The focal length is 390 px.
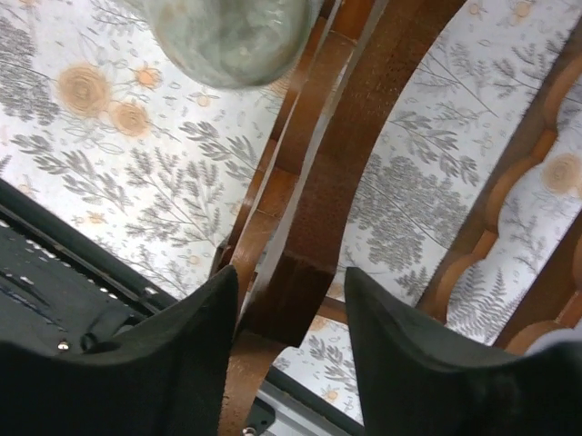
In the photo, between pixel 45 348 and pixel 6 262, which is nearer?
pixel 6 262

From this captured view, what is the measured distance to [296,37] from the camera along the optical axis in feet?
0.585

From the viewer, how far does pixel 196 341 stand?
0.284 ft

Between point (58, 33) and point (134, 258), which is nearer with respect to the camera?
point (58, 33)

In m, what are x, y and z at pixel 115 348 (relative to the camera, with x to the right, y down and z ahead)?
(-0.031, 0.023, 0.070)

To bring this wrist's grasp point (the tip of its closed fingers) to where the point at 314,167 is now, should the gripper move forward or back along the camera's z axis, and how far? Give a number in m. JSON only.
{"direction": "back", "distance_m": 0.035}

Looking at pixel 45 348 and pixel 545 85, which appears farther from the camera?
pixel 45 348

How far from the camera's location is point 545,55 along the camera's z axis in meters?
0.342

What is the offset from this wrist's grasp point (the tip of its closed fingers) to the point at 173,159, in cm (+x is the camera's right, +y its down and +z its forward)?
(-10.5, -7.2, 20.1)

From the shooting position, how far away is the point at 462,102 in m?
0.351

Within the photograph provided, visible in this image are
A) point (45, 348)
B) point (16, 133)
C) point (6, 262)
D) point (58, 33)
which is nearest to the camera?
point (58, 33)

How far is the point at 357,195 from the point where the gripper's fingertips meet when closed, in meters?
0.235

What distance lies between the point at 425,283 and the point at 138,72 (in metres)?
0.336

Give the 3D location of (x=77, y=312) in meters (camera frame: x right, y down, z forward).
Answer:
(-0.212, 0.093, 0.389)

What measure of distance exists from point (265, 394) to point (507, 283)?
290 millimetres

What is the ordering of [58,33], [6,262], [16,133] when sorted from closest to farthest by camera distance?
[58,33], [16,133], [6,262]

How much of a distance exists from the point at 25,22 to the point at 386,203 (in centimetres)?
33.6

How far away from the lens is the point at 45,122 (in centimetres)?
33.3

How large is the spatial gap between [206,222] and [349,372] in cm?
23.2

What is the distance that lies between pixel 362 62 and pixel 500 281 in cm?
38.2

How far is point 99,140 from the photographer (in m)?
0.340

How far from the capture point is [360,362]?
11.6 centimetres

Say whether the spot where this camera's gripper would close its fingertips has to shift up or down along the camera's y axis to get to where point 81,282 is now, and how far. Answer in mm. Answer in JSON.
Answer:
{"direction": "down", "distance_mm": 43}

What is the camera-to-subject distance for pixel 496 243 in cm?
39.9

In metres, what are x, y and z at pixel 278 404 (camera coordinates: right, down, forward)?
(-0.014, 0.213, 0.443)

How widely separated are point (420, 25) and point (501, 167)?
31.0 centimetres

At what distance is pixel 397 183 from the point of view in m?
0.371
